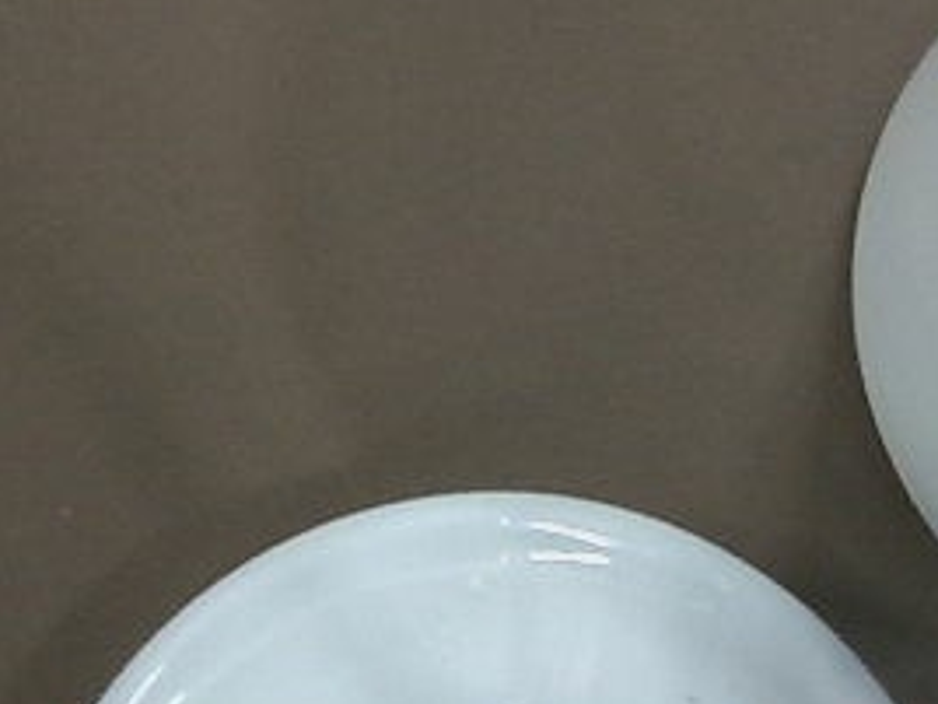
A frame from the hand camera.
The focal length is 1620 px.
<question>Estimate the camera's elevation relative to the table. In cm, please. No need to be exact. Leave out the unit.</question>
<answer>20</answer>
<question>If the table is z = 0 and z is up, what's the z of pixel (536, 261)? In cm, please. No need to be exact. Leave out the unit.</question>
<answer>0</answer>
